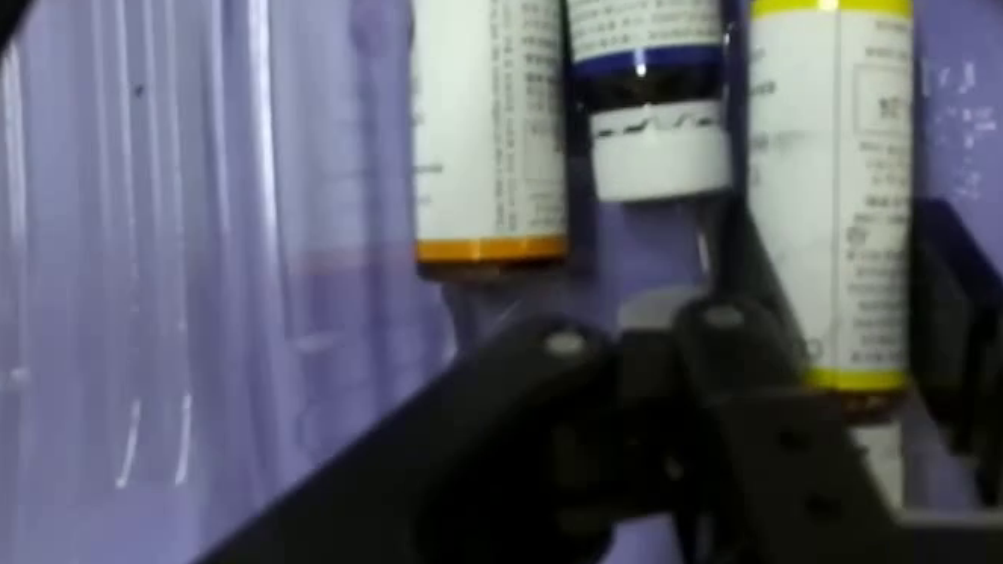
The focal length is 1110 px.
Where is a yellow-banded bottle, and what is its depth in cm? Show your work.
Pixel: (831, 156)
Endpoints: (758, 233), (910, 236)
Size in the image = √((910 − 758)² + (236 − 233)²) = 152 px
True size ≈ 2.2 cm
Depth = focal length × true size ÷ size in the image = 1110 × 2.2 ÷ 152 = 16.1 cm
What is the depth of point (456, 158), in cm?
17.3
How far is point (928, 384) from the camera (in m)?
0.16
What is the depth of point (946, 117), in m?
0.19
